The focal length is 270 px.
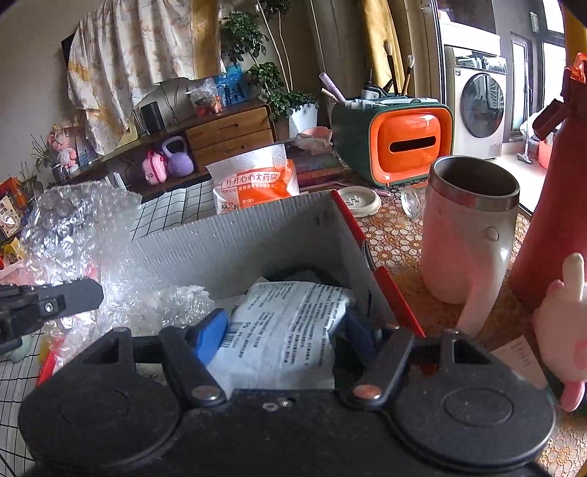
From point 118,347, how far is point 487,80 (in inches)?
82.12

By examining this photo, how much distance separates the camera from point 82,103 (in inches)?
45.98

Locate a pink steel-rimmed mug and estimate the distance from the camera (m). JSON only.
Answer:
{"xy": [469, 235], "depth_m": 0.166}

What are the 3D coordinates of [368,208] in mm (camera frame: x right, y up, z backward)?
(115, 58, -378)

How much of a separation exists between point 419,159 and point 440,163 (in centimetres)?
21.6

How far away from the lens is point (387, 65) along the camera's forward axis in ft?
3.67

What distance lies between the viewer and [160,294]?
0.20 m

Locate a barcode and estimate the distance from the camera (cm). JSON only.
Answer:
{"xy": [230, 334], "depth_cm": 12.8}

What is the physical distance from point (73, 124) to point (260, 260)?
198.4 cm

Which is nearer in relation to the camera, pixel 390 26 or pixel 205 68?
pixel 390 26

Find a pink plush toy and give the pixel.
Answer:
[568,330]

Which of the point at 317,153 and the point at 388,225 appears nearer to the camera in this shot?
the point at 388,225

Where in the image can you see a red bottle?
(550, 205)

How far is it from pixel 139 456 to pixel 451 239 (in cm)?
21.8

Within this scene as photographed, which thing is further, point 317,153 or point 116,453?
point 317,153

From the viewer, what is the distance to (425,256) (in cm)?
23.5

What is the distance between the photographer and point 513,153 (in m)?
1.56

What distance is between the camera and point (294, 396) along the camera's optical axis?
60mm

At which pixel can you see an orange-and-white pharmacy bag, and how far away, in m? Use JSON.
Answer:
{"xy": [256, 180], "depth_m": 0.373}

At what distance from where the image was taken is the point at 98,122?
1.33m

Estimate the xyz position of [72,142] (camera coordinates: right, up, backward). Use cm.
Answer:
(-157.5, 77.9, -141.1)

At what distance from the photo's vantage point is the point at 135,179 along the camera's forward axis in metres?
1.69

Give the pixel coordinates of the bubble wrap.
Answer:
(84, 235)
